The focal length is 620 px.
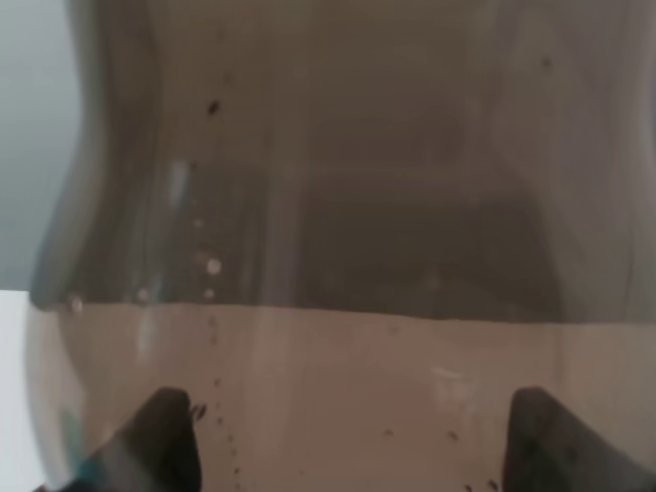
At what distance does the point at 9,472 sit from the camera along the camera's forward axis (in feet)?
0.779
